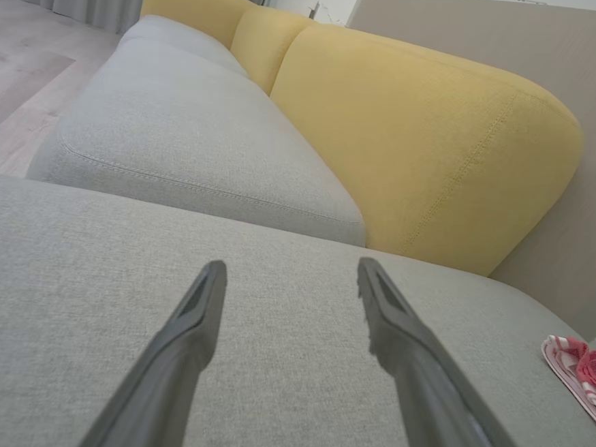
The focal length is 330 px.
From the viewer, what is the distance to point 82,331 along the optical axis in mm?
175

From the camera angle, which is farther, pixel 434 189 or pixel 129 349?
pixel 434 189

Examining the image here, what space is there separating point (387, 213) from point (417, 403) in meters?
0.648

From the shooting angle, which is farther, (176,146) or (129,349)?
(176,146)

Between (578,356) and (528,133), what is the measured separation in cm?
36.8

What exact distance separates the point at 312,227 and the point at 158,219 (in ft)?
1.033

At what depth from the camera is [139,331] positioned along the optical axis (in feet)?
0.625

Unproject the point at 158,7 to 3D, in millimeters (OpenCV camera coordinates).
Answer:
(-962, -1489, 2306)

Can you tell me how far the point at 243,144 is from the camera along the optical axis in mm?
619

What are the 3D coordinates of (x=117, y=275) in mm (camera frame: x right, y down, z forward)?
(-122, 35, 220)

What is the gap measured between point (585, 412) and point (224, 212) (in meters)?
0.490

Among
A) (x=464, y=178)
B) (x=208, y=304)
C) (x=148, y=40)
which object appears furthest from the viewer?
(x=148, y=40)

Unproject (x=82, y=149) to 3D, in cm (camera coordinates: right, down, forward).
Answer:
(-28.6, -9.9, 43.7)

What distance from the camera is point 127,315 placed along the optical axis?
19.6 centimetres

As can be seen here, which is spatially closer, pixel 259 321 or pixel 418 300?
pixel 259 321

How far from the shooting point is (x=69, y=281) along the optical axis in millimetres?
200

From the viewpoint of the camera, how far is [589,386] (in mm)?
335

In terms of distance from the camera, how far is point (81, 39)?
2.340 m

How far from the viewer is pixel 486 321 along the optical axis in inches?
15.65

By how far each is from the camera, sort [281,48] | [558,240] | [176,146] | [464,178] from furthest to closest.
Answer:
[281,48]
[558,240]
[464,178]
[176,146]

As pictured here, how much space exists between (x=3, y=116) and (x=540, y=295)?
1608 millimetres

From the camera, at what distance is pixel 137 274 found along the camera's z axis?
229 mm

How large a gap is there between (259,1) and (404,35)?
251.2 centimetres
